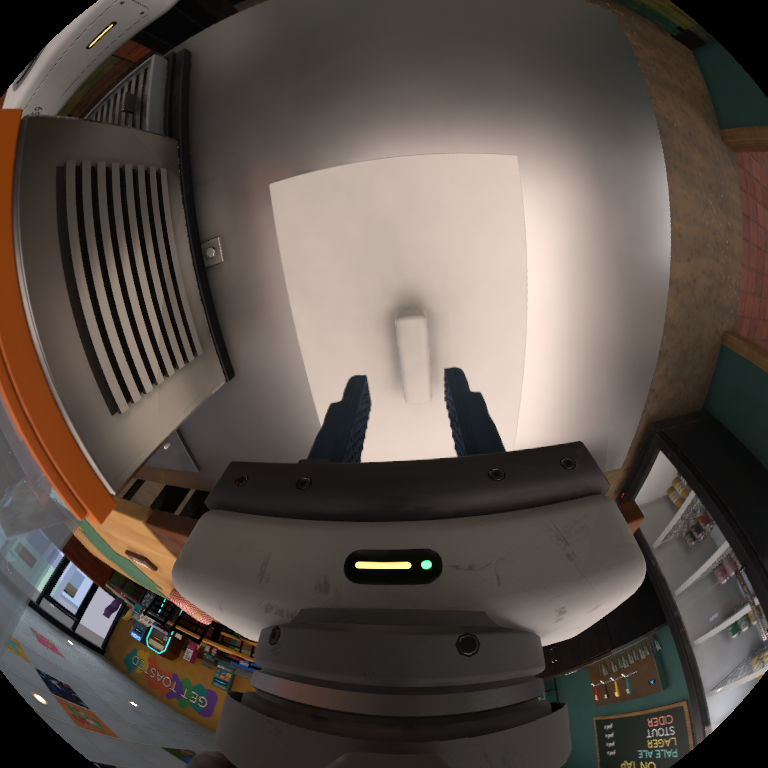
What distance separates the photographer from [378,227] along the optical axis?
0.181 metres

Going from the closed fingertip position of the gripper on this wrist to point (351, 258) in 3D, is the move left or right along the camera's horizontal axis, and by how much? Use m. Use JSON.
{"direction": "left", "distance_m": 0.036}

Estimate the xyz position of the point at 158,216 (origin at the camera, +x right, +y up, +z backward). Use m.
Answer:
(-0.165, 0.122, -0.139)

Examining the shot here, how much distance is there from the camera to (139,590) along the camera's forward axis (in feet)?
13.900

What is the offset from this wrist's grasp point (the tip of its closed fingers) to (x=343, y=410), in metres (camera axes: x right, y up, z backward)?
(-0.031, -0.010, 0.036)

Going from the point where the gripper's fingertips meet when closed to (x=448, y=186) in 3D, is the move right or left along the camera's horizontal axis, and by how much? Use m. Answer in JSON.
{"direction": "right", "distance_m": 0.032}

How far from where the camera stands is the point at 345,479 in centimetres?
7.3

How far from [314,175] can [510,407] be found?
0.246 meters

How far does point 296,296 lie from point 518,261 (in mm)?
169

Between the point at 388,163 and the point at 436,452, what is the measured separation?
247 millimetres

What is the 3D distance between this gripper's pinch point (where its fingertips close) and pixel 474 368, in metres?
0.087

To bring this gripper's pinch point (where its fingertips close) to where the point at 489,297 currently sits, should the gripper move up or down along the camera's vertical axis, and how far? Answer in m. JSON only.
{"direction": "up", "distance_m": 0.066}

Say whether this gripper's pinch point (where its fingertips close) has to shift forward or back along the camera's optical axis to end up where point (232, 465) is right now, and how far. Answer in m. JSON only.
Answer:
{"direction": "back", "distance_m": 0.082}

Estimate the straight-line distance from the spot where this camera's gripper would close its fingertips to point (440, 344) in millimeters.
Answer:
70

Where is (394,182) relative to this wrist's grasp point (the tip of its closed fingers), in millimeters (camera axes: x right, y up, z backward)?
(-6, 140, -2)

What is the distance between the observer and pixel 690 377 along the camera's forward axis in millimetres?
913

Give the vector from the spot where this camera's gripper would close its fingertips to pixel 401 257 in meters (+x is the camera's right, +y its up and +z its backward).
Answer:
(-0.001, 0.091, -0.027)

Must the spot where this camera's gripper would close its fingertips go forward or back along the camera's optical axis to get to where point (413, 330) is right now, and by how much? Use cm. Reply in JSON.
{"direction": "forward", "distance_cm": 2.9}

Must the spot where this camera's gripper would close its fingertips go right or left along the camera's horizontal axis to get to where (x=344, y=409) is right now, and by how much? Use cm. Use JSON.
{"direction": "left", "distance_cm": 3.1}

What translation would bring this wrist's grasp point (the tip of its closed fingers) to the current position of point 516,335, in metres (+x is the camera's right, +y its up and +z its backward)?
(0.092, 0.040, -0.046)
